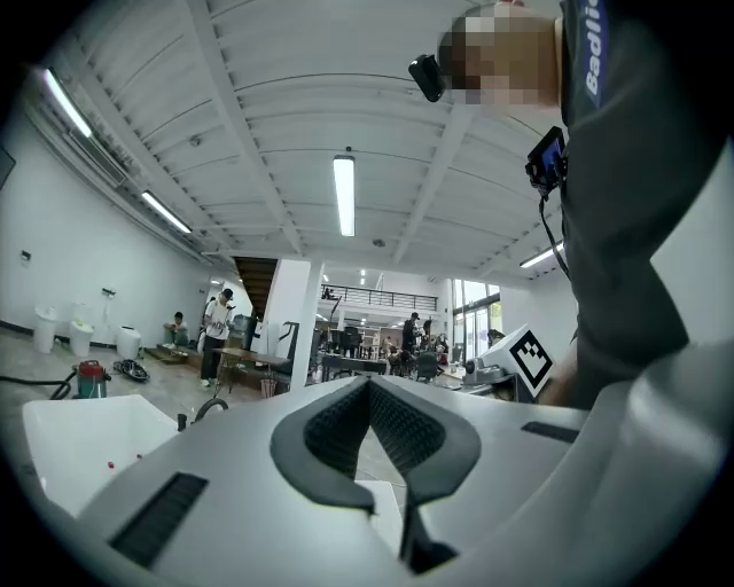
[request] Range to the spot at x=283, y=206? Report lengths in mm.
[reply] 2342
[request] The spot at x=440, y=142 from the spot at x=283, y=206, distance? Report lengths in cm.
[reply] 224.5
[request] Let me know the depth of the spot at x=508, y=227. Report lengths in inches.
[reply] 85.9
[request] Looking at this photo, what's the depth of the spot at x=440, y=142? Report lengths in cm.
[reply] 124.5
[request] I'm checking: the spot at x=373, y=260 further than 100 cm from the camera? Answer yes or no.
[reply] Yes.
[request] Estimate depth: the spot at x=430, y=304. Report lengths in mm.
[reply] 5560
